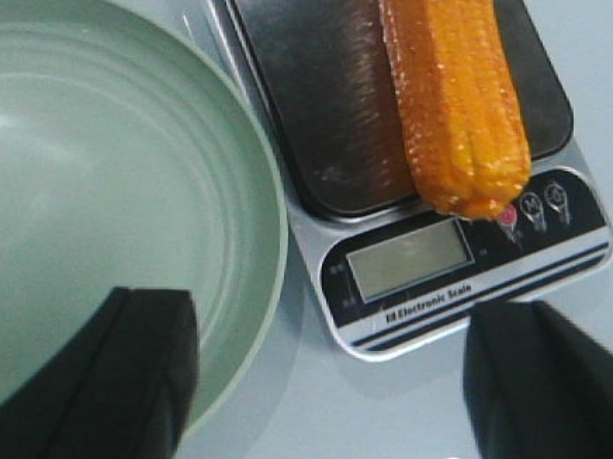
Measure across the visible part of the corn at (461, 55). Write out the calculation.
True size ~ 4.4 cm
Edges: (392, 71), (502, 47)
Apparent size = sqrt((502 - 392)**2 + (71 - 47)**2) = 113 px
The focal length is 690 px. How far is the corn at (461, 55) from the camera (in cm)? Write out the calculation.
Distance = focal length * true size / apparent size = 690 * 4.4 / 113 = 26.9 cm
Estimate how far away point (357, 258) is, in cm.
27.9
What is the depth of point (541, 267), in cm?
30.5
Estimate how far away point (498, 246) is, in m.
0.301
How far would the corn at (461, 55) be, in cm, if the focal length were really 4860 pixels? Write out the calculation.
Distance = focal length * true size / apparent size = 4860 * 4.4 / 113 = 189.2 cm
